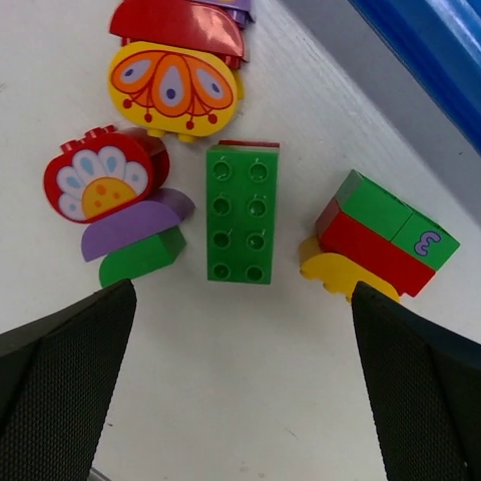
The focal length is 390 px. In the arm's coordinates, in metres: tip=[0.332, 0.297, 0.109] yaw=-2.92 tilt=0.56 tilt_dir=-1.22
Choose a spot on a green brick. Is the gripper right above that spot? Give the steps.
Green brick: at (422, 237)
Where the gripper would land: (252, 254)
Gap right in the picture ≈ 0.087 m
Gap up in the picture ≈ 0.003 m
Picture right, in the arm's axes = (cos(yaw), sin(yaw)) = (cos(-2.92), sin(-2.92)) = (-0.976, -0.220)
Picture up, in the arm's axes = (-sin(yaw), cos(yaw)) = (0.220, -0.976)
Move = gap right × picture right + gap up × picture up = 0.087 × (-0.976, -0.220) + 0.003 × (0.220, -0.976) = (-0.084, -0.022) m
Target = tip + move = (0.332, 0.297) + (-0.084, -0.022) = (0.248, 0.275) m
Length of the move = √((-0.084)² + (-0.022)²) = 0.087 m
Lined up (within 0.02 m)? 0.087 ≥ 0.02, so no
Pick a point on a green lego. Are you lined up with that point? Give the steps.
Green lego: at (154, 253)
Where the gripper would land: (252, 254)
Gap right in the picture ≈ -0.057 m
Gap up in the picture ≈ -0.012 m
Picture right, in the arm's axes = (cos(yaw), sin(yaw)) = (cos(-2.92), sin(-2.92)) = (-0.976, -0.220)
Picture up, in the arm's axes = (-sin(yaw), cos(yaw)) = (0.220, -0.976)
Move = gap right × picture right + gap up × picture up = -0.057 × (-0.976, -0.220) + (-0.012) × (0.220, -0.976) = (0.053, 0.024) m
Target = tip + move = (0.332, 0.297) + (0.053, 0.024) = (0.385, 0.321) m
Length of the move = √(0.053² + 0.024²) = 0.058 m
Lined up (within 0.02 m)? 0.058 ≥ 0.02, so no
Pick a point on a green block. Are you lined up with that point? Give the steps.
Green block: at (242, 172)
Where the gripper would land: (252, 254)
Gap right in the picture ≈ -0.005 m
Gap up in the picture ≈ 0.038 m
Picture right, in the arm's axes = (cos(yaw), sin(yaw)) = (cos(-2.92), sin(-2.92)) = (-0.976, -0.220)
Picture up, in the arm's axes = (-sin(yaw), cos(yaw)) = (0.220, -0.976)
Move = gap right × picture right + gap up × picture up = -0.005 × (-0.976, -0.220) + 0.038 × (0.220, -0.976) = (0.013, -0.036) m
Target = tip + move = (0.332, 0.297) + (0.013, -0.036) = (0.345, 0.261) m
Length of the move = √(0.013² + (-0.036)²) = 0.038 m
Lined up (within 0.02 m)? 0.038 ≥ 0.02, so no
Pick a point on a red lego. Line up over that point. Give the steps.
Red lego: at (342, 234)
Where the gripper would land: (252, 254)
Gap right in the picture ≈ 0.045 m
Gap up in the picture ≈ 0.002 m
Picture right, in the arm's axes = (cos(yaw), sin(yaw)) = (cos(-2.92), sin(-2.92)) = (-0.976, -0.220)
Picture up, in the arm's axes = (-sin(yaw), cos(yaw)) = (0.220, -0.976)
Move = gap right × picture right + gap up × picture up = 0.045 × (-0.976, -0.220) + 0.002 × (0.220, -0.976) = (-0.043, -0.012) m
Target = tip + move = (0.332, 0.297) + (-0.043, -0.012) = (0.289, 0.285) m
Length of the move = √((-0.043)² + (-0.012)²) = 0.045 m
Already lined up (within 0.02 m)? 0.045 ≥ 0.02, so no
